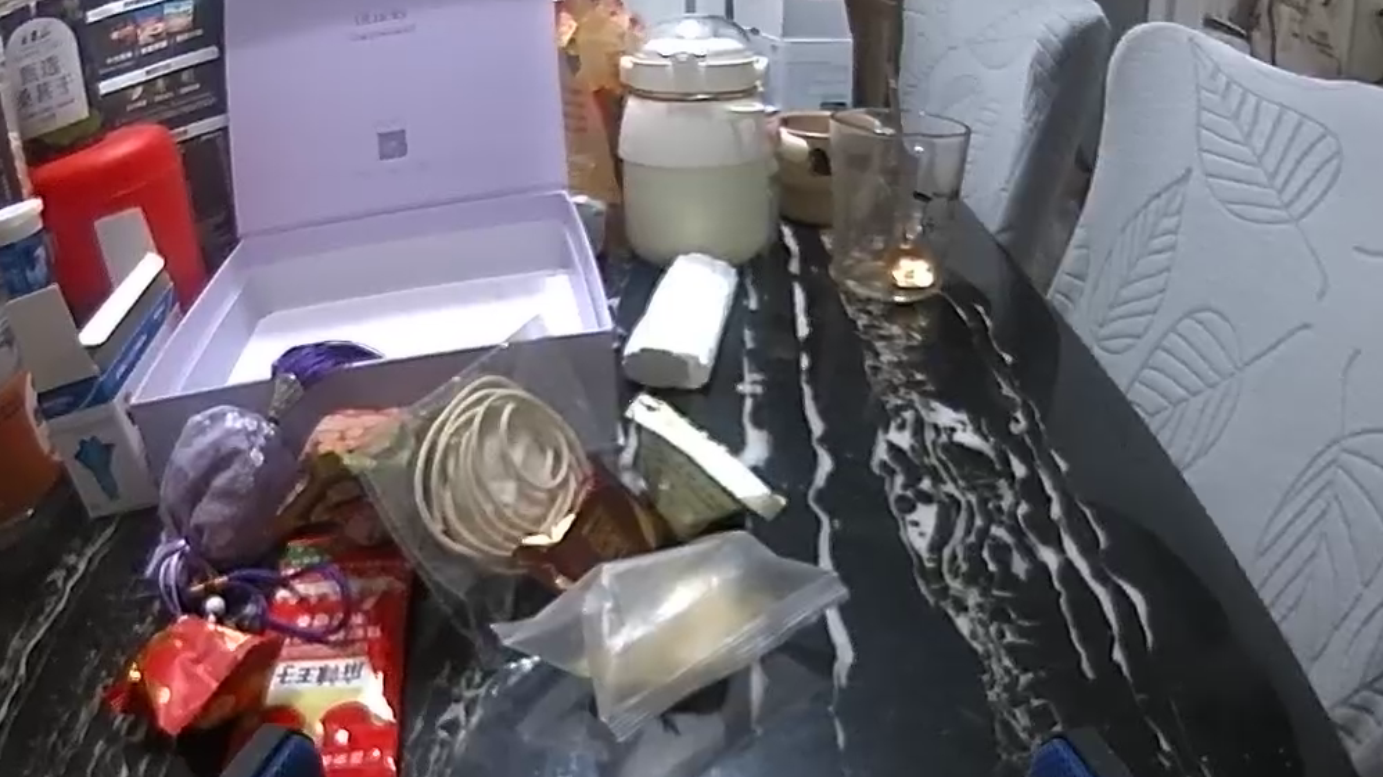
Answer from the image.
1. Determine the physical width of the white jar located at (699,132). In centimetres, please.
9.5 cm wide.
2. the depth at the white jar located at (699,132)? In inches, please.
Its depth is about 19.0 in.
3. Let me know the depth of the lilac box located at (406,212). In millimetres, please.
The lilac box located at (406,212) sits about 510 mm away.
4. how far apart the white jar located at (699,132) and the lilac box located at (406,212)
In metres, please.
Around 0.192 m.
